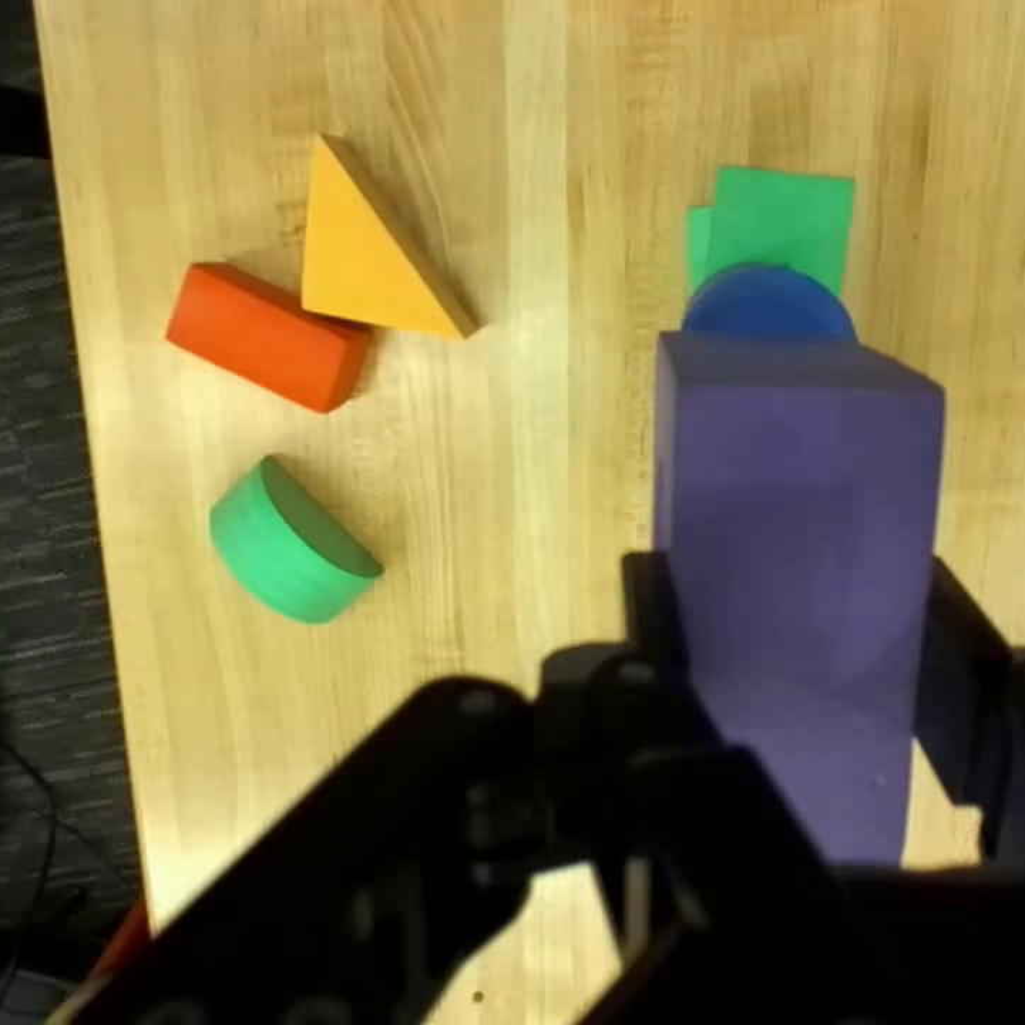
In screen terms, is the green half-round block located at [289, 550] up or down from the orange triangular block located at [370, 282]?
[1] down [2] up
[1]
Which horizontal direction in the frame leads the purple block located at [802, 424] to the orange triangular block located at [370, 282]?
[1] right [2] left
[2]
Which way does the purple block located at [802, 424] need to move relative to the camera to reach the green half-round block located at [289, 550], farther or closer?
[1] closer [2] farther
[2]
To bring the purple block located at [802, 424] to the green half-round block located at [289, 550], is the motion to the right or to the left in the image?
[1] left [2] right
[1]
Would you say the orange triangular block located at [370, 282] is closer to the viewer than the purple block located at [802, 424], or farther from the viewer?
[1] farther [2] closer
[1]
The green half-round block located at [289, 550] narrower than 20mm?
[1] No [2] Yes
[1]
